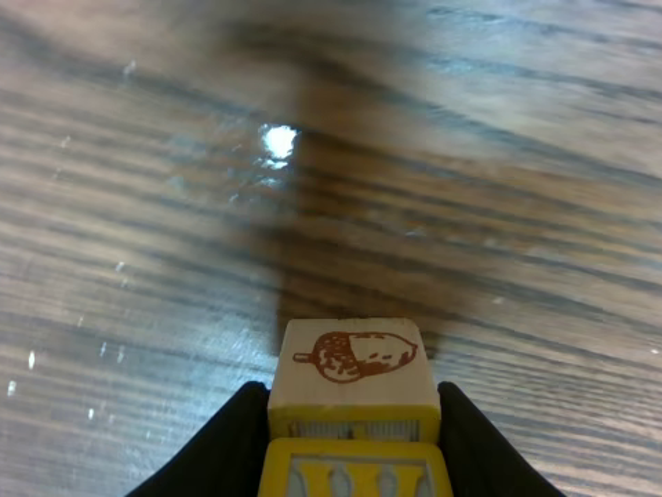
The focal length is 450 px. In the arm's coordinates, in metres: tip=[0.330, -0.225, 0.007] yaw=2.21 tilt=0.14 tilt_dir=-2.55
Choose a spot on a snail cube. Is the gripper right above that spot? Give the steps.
Snail cube: pixel (355, 385)
Where the gripper would land: (334, 369)
Offset right in the picture ~ 0.004 m
Offset up in the picture ~ 0.013 m (measured in the arm's xy plane; from this camera angle, the point appears below the landing spot)
Picture right, in the arm's axes = (cos(yaw), sin(yaw)) = (cos(2.21), sin(2.21)) = (-0.597, 0.803)
Picture up, in the arm's axes = (-sin(yaw), cos(yaw)) = (-0.803, -0.597)
Move = offset right * picture right + offset up * picture up = 0.004 * (-0.597, 0.803) + 0.013 * (-0.803, -0.597) = (-0.013, -0.005) m
Goal = tip + move = (0.330, -0.225) + (-0.013, -0.005) = (0.317, -0.230) m
Length of the move = sqrt((-0.013)**2 + (-0.005)**2) = 0.014 m
Lined up (within 0.02 m)? 0.014 < 0.02, so yes
